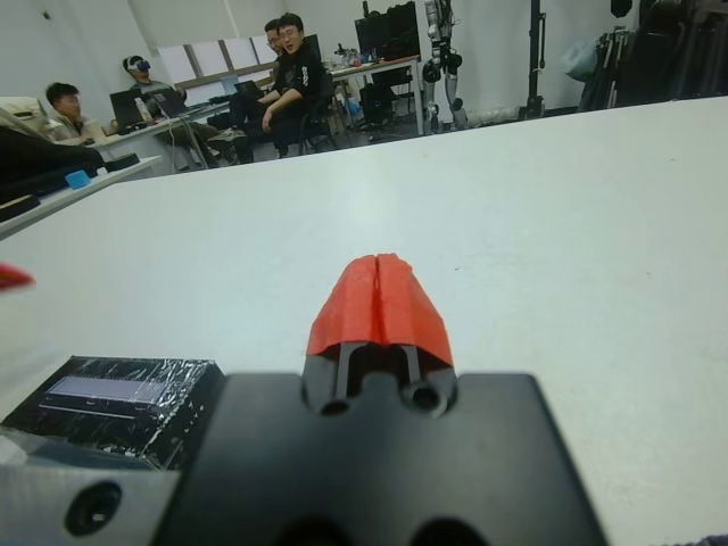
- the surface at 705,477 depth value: 11 cm
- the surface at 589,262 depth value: 23 cm
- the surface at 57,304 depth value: 35 cm
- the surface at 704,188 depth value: 28 cm
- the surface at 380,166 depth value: 53 cm
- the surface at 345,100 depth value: 336 cm
